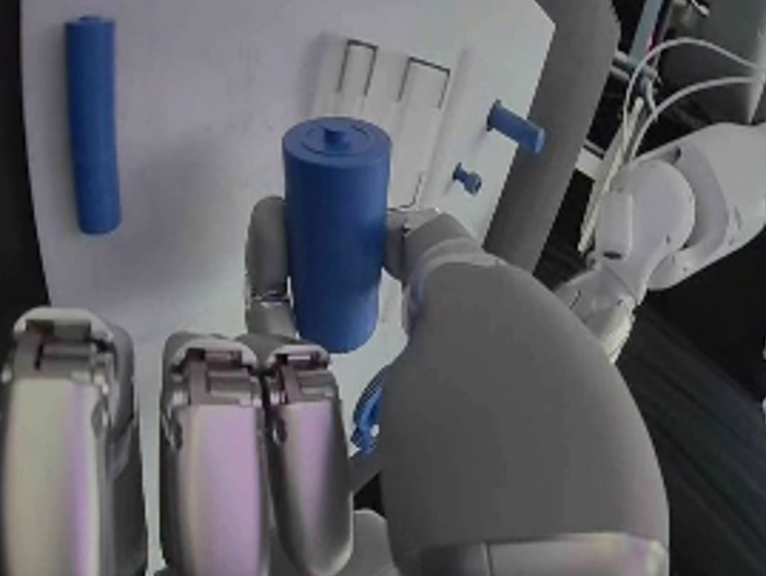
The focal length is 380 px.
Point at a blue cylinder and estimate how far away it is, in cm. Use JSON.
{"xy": [89, 55], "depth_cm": 8.0}
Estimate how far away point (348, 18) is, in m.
0.154
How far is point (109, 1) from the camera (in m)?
0.087
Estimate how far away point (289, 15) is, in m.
0.134
